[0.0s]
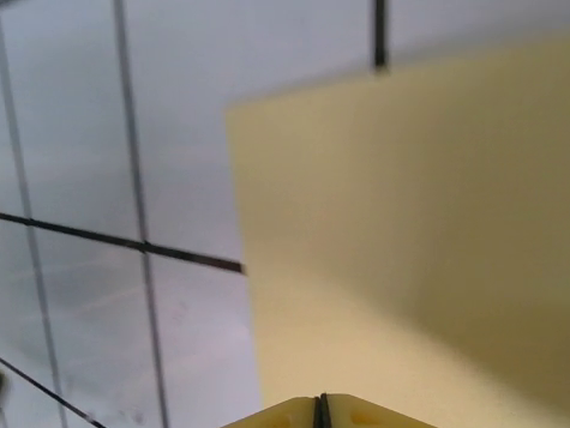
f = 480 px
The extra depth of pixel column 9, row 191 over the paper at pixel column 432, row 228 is 151 millimetres.
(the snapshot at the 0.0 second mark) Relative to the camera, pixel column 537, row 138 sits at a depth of 88 millimetres.
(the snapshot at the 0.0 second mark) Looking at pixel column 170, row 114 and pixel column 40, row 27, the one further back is pixel column 40, row 27.
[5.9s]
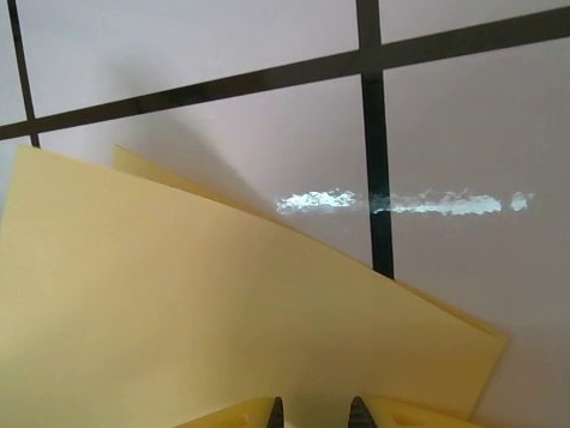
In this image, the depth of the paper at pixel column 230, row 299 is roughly 101 millimetres.
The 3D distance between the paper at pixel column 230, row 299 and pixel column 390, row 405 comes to 40 millimetres.
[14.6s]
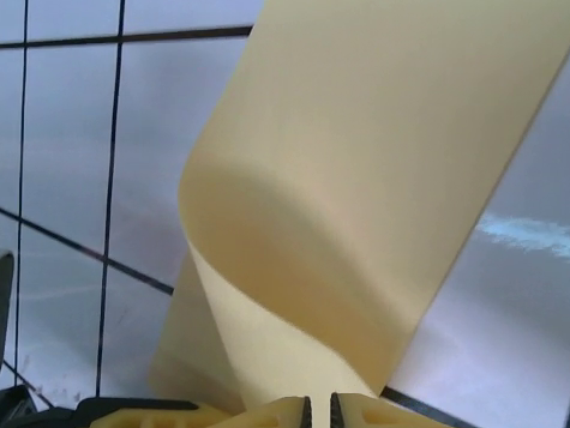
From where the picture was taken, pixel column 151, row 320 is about 205 millimetres away.
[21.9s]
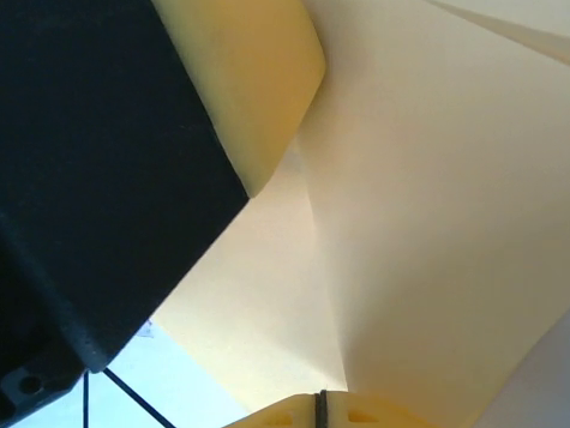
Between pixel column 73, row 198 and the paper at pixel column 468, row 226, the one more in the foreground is pixel column 73, row 198.
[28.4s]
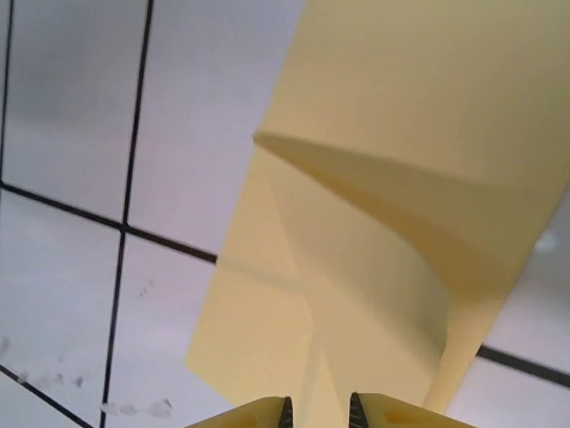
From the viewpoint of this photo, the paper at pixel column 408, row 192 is 138 millimetres away.
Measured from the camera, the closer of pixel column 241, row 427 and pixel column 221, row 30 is pixel column 241, row 427.
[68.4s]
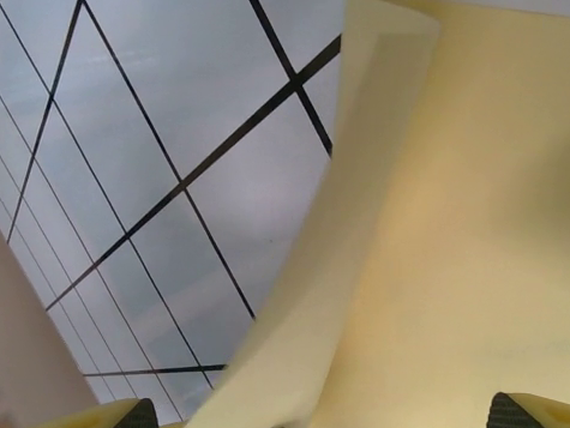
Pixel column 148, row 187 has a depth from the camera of 262 millimetres.
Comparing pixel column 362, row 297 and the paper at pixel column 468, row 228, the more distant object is pixel column 362, row 297.
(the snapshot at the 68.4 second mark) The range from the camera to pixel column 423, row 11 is 115 millimetres.
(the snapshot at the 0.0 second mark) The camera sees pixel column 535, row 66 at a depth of 86 millimetres.
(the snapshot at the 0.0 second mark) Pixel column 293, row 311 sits 136 millimetres from the camera.
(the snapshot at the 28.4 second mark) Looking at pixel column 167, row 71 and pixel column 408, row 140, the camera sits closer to pixel column 408, row 140.
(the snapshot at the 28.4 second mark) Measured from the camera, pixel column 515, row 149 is 122 millimetres away.
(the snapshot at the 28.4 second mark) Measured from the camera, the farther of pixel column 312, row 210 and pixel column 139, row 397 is pixel column 139, row 397.
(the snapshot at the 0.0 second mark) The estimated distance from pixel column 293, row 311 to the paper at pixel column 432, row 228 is 51 millimetres.
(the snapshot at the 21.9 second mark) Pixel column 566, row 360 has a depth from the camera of 75 millimetres.
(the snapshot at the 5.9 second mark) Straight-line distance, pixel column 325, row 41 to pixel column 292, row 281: 44 millimetres.
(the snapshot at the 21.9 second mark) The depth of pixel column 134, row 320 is 68 millimetres.
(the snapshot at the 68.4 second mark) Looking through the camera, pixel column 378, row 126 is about 133 millimetres away.
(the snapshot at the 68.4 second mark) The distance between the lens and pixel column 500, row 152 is 113 millimetres.
